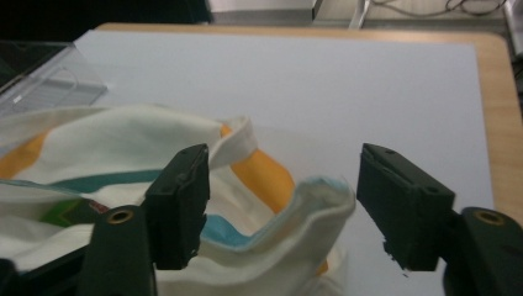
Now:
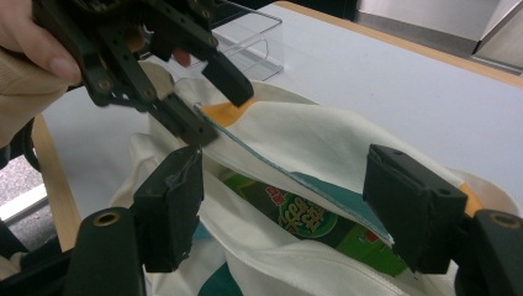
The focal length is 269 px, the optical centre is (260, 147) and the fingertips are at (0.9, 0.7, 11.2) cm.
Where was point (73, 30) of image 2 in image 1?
out of view
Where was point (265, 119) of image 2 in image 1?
[65, 141]
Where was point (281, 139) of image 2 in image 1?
[88, 153]
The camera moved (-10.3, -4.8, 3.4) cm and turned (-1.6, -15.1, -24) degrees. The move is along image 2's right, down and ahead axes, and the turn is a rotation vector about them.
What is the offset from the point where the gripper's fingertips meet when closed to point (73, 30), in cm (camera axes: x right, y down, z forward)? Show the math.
In image 1: out of view, so can't triangulate
Estimated depth ≈ 13.9 cm
Right of the camera = (x - centre x) · depth / focal length = (73 - 260) · 13.9 / 269 = -9.7 cm
Down from the camera = (y - centre y) · depth / focal length = (30 - 147) · 13.9 / 269 = -6.0 cm
From the fingertips = (right, down, depth) - fingertips = (-9.7, -6.0, 13.9) - (0.9, 0.7, 11.2) = (-10.6, -6.7, 2.7) cm
Between the fingers? no
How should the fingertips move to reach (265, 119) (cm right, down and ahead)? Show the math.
In image 1: (65, 141)
Lens distortion: small
With the camera's turn undone = (65, 141) rotated by (1.6, 15.1, 24) degrees = (173, 79)
Parallax in x = 173 - 265 = -92 px
Pixels from centre = 173 - 260 = -87 px
Depth = (focal length · move right - pixels from centre · move ahead) / parallax = (269 · (-10.3) - (-87) · 3.4) / (-92) = (-2770.7 - (-295.8)) / (-92) = -2474.9 / (-92) = 26.9 cm
Right of the camera = (x - centre x) · depth / focal length = (265 - 260) · 26.9 / 269 = 0.5 cm
Down from the camera = (y - centre y) · depth / focal length = (119 - 147) · 26.9 / 269 = -2.8 cm
From the fingertips = (right, down, depth) - fingertips = (0.5, -2.8, 26.9) - (0.9, 0.7, 11.2) = (-0.4, -3.5, 15.7) cm
Between the fingers? no
